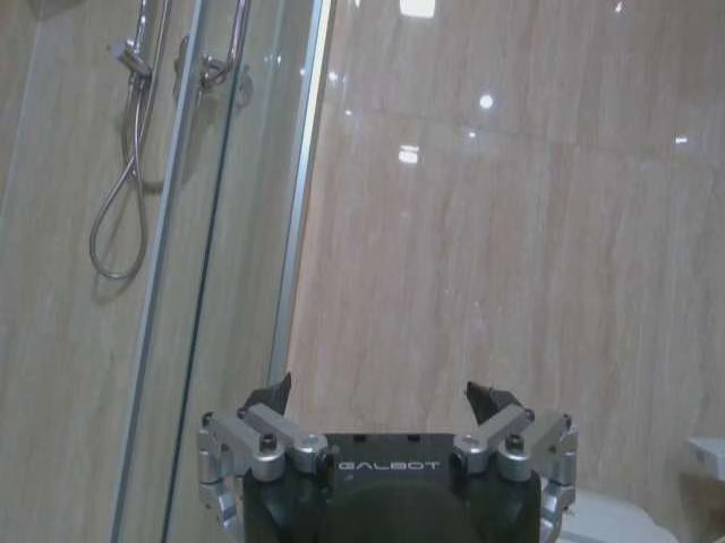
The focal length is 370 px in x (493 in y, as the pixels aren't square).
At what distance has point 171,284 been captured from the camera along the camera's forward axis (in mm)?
461

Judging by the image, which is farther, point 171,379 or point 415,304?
point 415,304

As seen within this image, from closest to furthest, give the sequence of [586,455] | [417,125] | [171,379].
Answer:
[171,379]
[586,455]
[417,125]

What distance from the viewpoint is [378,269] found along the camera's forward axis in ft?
2.982

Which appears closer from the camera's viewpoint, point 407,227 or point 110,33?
point 407,227

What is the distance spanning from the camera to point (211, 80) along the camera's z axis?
0.581 m

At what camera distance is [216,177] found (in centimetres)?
55.3

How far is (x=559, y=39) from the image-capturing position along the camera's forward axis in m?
0.947

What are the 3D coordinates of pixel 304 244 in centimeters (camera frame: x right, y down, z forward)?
(-14.8, -5.6, 92.8)

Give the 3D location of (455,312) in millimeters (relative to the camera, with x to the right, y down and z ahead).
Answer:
(224, 69, 886)

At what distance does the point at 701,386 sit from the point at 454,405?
562mm

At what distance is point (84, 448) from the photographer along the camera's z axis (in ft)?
3.071

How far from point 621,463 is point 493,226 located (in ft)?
1.634

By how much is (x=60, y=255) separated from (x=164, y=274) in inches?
31.53

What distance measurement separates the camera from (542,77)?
37.09 inches

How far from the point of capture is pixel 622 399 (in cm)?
84.5

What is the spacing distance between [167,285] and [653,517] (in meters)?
1.027

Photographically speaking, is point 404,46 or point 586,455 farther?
point 404,46

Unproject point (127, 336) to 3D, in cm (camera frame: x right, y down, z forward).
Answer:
(-61.2, 12.1, 96.0)

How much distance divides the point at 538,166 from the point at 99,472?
4.092ft

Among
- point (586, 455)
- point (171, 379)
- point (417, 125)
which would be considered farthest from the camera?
point (417, 125)

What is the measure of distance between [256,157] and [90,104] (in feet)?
2.237

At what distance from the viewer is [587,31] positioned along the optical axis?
0.942m
